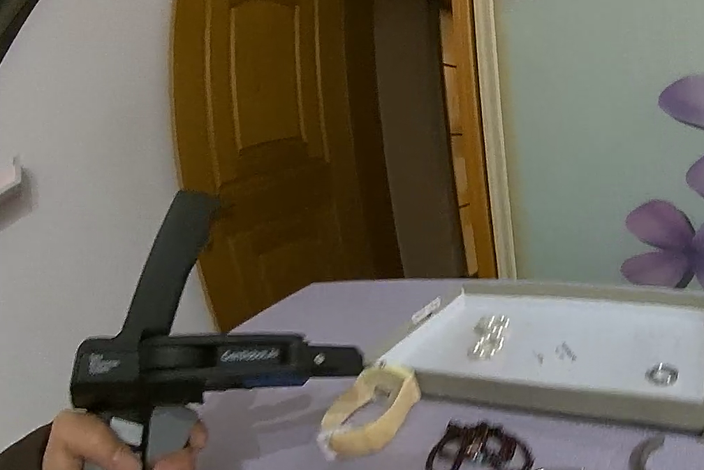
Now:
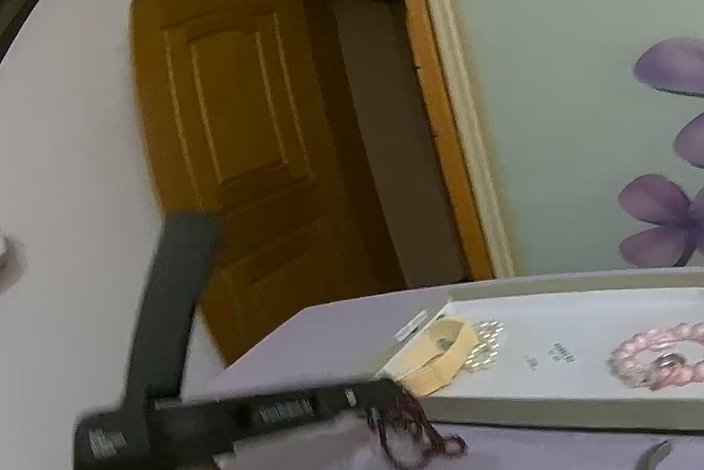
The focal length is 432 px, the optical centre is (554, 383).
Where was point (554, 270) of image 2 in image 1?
[555, 280]
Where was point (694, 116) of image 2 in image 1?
out of view
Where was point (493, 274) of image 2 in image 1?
[498, 276]
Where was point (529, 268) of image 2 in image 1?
[534, 274]
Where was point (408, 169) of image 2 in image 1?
[420, 165]
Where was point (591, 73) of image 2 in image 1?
[617, 96]
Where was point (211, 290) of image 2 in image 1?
[213, 255]
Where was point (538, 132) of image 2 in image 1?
[558, 146]
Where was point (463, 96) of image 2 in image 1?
[492, 102]
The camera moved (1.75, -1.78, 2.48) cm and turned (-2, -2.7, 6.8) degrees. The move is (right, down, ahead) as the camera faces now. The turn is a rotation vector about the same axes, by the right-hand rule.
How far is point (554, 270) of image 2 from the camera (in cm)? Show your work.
Match in image 1: (555, 280)
Lens distortion: small
Corrected for the turn = (555, 280) rotated by (2, 2.7, -6.8) degrees = (562, 263)
Shift in x = 562 - 554 = 8 px, too small to triangulate
Estimated depth: about 85.7 cm
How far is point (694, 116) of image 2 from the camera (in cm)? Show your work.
Match in image 1: out of view, so can't triangulate
Estimated depth: about 60.3 cm
